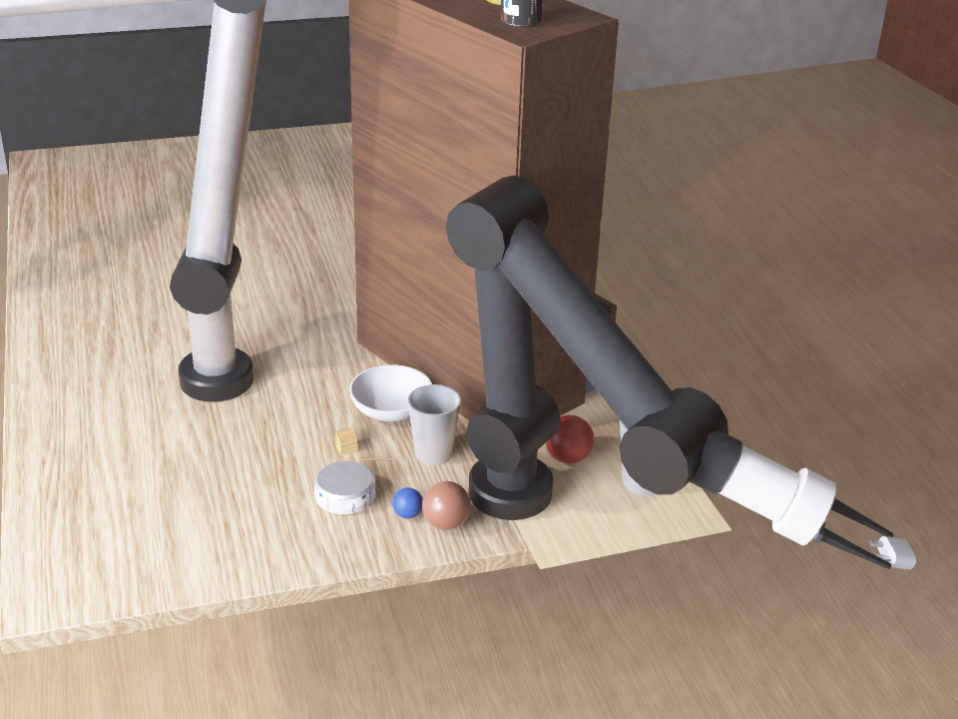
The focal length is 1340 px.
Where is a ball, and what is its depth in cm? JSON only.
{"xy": [446, 505], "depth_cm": 180.7}
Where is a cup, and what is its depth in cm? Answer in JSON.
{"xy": [433, 422], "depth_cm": 191.2}
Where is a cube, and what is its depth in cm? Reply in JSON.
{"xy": [346, 441], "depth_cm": 197.2}
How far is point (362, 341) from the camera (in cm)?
221.9
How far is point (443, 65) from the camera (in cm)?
180.1
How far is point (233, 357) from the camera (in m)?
2.087
